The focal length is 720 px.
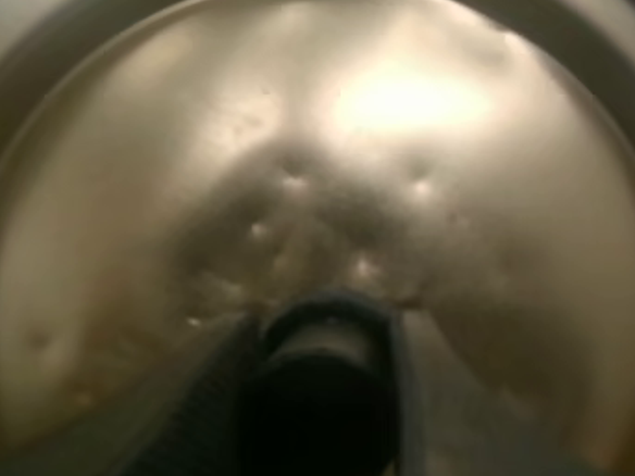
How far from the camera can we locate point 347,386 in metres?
0.11

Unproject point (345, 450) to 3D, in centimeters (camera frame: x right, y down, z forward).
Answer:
(0.5, 3.4, 11.7)

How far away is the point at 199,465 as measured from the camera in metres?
0.10

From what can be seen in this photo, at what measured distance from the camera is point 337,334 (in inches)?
4.76

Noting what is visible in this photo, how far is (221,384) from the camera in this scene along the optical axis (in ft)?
0.35

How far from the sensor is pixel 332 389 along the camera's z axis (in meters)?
0.12

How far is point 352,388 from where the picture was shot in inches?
4.48

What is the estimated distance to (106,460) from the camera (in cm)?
7.9

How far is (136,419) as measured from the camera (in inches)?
3.53

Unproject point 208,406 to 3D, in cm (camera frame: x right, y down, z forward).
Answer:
(-1.4, 2.3, 10.2)
